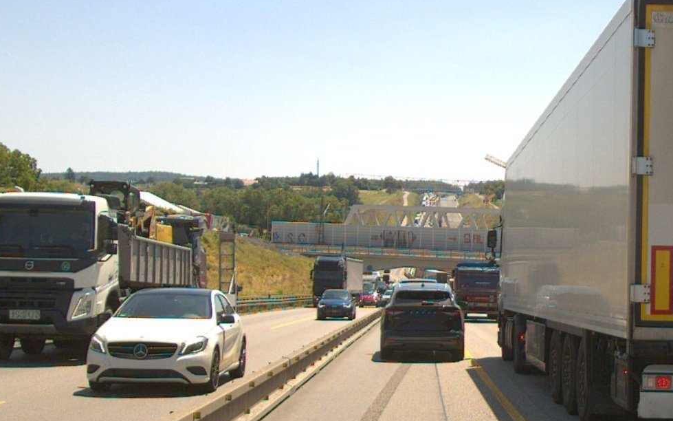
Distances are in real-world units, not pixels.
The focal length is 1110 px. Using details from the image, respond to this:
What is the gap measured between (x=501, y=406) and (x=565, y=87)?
13.1 ft

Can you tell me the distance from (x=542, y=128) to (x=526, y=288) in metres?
3.29

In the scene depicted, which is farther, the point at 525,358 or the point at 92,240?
the point at 92,240

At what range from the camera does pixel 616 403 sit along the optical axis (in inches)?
440

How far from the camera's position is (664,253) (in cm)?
882

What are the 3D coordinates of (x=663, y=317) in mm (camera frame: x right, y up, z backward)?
(2634, -819, -8750)

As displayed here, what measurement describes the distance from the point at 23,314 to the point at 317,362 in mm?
6430

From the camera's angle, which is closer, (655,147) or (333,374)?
(655,147)

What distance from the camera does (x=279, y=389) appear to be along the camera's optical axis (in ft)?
47.5

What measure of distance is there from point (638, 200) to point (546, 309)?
6.39 meters

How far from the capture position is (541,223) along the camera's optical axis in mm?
16390

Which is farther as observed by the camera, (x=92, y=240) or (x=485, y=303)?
(x=485, y=303)

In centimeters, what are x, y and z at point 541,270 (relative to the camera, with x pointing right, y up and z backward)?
(304, -84, -1632)

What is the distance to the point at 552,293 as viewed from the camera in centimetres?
1507

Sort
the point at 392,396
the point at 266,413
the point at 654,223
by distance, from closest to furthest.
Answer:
the point at 654,223
the point at 266,413
the point at 392,396

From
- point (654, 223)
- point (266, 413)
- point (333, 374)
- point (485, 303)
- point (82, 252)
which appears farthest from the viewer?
point (485, 303)

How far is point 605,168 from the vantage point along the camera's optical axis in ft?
36.0

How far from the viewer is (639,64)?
9.26 m

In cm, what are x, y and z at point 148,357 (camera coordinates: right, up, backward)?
(-265, -199, -1603)

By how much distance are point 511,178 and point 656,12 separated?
1335 centimetres

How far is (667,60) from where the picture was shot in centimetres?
852

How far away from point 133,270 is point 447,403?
1199cm

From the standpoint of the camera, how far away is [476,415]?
13.0 metres
